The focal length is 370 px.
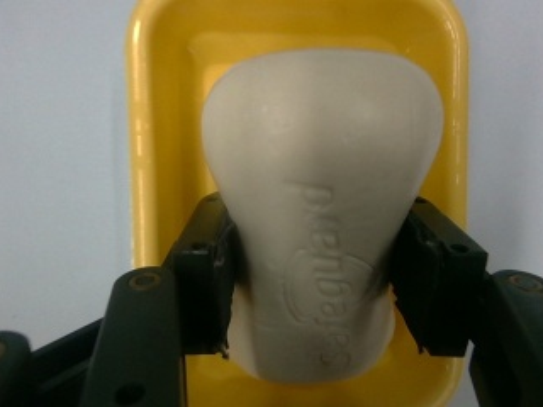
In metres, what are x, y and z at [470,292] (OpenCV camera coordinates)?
(0.039, 0.018, 0.072)

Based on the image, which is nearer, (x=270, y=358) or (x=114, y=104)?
(x=270, y=358)

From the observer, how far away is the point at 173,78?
0.352ft

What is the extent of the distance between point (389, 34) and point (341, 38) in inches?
0.56

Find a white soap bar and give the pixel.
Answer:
(323, 195)

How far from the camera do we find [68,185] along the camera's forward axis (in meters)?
0.128

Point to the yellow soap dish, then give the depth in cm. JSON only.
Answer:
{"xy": [162, 102], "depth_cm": 10.1}

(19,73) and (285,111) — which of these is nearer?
(285,111)

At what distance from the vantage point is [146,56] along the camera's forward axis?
9.5 centimetres

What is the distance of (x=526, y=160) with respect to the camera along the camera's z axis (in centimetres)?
14.4

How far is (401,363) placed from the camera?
0.118m

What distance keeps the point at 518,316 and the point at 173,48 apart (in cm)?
10.3

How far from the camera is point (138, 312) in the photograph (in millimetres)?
60

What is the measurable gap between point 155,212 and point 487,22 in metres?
0.140

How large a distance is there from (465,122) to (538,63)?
7.1cm

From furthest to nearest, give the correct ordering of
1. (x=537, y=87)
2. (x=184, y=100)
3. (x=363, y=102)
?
(x=537, y=87), (x=184, y=100), (x=363, y=102)

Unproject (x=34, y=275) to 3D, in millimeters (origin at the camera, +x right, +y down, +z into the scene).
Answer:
(-83, 25, 129)

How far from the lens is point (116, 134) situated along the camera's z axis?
0.421 feet

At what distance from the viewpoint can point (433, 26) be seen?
0.102 m
